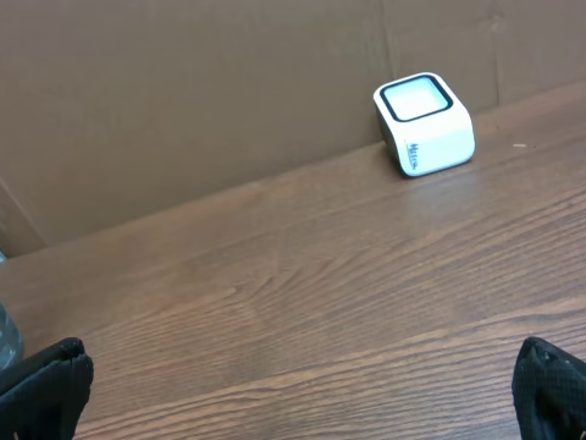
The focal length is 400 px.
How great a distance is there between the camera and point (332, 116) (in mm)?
599

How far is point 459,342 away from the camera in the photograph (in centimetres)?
27.4

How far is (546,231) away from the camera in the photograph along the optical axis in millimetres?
337

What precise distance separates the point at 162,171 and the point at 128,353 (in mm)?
343

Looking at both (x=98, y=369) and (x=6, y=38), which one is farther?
(x=6, y=38)

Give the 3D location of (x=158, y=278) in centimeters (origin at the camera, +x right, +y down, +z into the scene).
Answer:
(-16.0, 6.9, 46.5)

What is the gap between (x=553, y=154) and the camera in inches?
16.94

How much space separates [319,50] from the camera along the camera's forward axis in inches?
21.63

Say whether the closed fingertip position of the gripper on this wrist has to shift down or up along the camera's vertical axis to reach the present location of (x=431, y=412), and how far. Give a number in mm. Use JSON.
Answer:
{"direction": "down", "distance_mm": 82}

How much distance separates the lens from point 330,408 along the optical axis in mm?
261

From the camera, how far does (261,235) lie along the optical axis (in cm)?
47.4

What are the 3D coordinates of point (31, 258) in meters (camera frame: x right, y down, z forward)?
(-0.431, 0.063, 0.638)

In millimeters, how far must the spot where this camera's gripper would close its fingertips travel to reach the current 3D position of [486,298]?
252

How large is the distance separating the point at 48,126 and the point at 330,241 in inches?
18.74

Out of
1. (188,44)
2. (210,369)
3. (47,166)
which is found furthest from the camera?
(47,166)

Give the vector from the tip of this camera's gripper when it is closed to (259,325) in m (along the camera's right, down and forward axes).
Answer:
(-0.027, 0.058, 0.251)

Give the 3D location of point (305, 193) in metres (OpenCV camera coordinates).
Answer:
(0.017, -0.035, 0.531)

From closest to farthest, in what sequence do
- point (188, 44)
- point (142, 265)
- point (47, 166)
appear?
1. point (142, 265)
2. point (188, 44)
3. point (47, 166)

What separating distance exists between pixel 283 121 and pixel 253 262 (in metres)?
0.260

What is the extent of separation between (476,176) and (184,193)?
0.441 metres

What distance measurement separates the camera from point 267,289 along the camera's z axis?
0.385 metres

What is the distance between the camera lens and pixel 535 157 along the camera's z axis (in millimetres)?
436

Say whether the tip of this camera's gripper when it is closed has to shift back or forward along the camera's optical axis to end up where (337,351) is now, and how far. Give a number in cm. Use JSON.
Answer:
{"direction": "forward", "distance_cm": 20.3}

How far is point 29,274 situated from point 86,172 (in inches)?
6.96

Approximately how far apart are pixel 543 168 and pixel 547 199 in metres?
0.062

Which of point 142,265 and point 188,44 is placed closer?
point 142,265

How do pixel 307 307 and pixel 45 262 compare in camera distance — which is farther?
pixel 45 262
